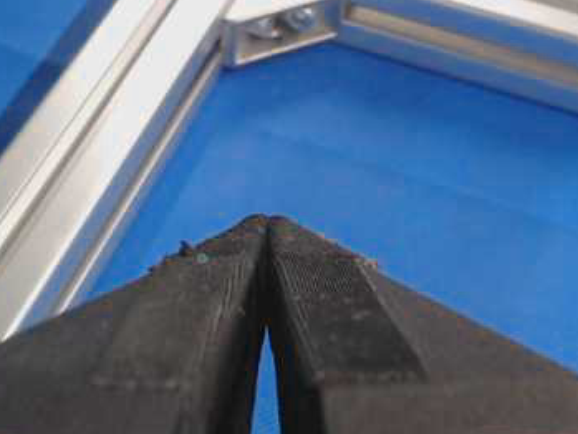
Query: Is it the spot at column 144, row 376 or the spot at column 375, row 149 that's closer to the camera? Answer in a sentence.
Result: It looks like the spot at column 144, row 376 is nearer.
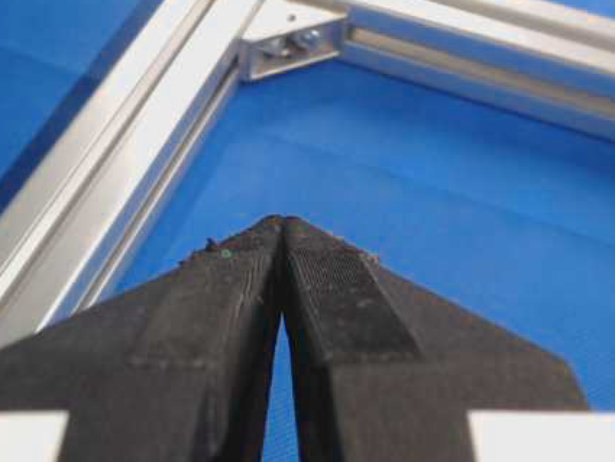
Query: Is it the spot at column 238, row 286 or the spot at column 573, row 39 that's closer to the camera? Answer in a sentence.
Result: It looks like the spot at column 238, row 286 is nearer.
